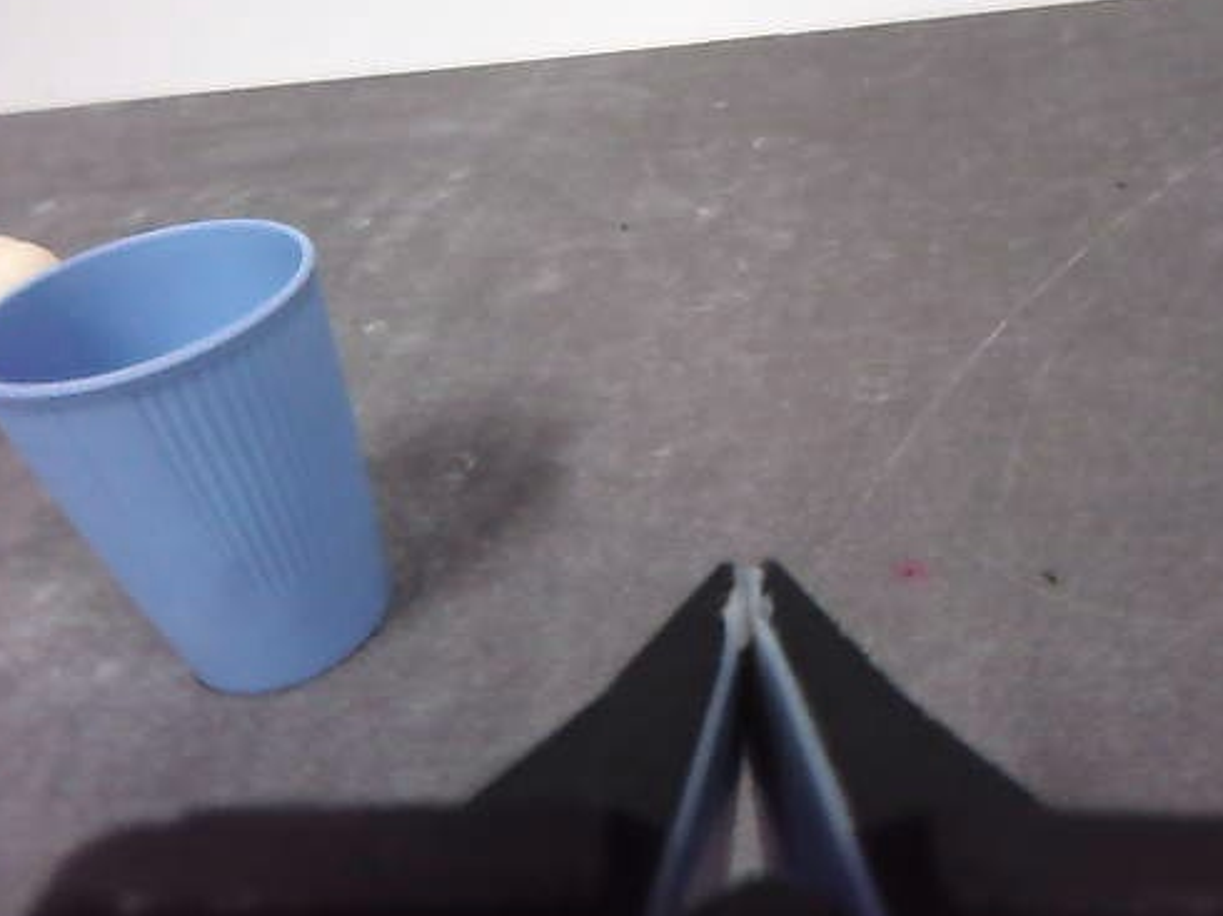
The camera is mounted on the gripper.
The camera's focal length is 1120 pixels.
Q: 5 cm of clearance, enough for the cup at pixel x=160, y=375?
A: No.
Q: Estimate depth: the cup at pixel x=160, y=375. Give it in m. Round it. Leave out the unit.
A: 0.24
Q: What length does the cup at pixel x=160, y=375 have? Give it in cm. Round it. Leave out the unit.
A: 12
